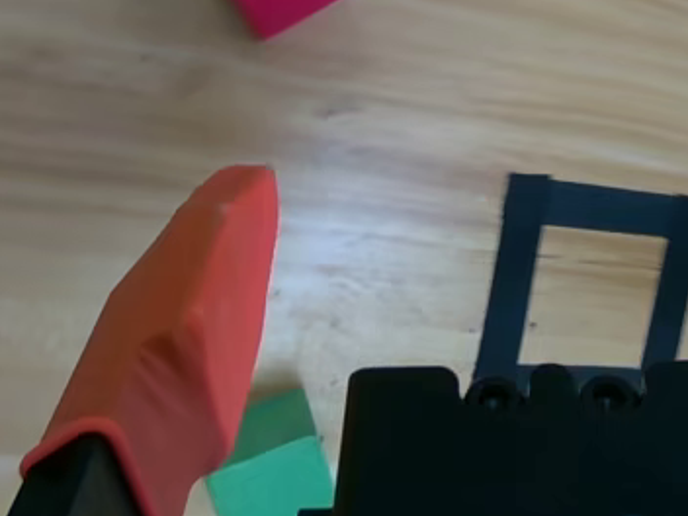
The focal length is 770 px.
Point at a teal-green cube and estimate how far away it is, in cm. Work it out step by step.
Pixel: (278, 475)
Opposite edges: (212, 497), (326, 461)
Size in the image = √((326 - 212)² + (497 - 461)²) = 120 px
Actual size ≈ 4.0 cm
Distance = focal length · actual size / size in the image = 770 · 4.0 / 120 = 25.7 cm
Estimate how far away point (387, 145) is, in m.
0.307
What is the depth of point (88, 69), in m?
0.271
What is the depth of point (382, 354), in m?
0.317
